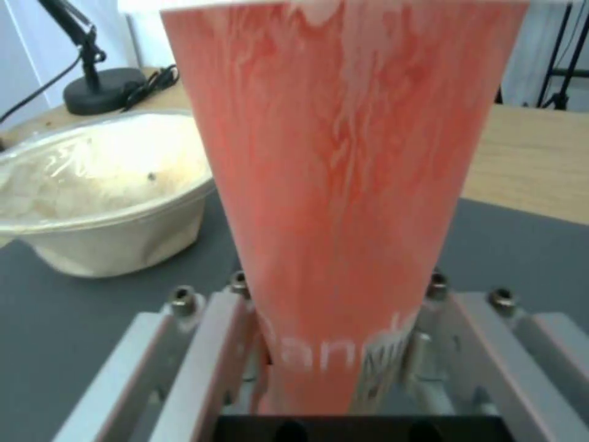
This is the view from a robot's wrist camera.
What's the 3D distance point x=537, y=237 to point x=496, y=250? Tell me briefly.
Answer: As the crow flies, point x=537, y=237 to point x=496, y=250 is 0.044 m.
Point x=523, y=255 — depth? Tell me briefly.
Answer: Point x=523, y=255 lies at roughly 0.257 m from the camera.
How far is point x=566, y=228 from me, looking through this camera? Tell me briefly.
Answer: Looking through the camera, point x=566, y=228 is about 0.275 m away.
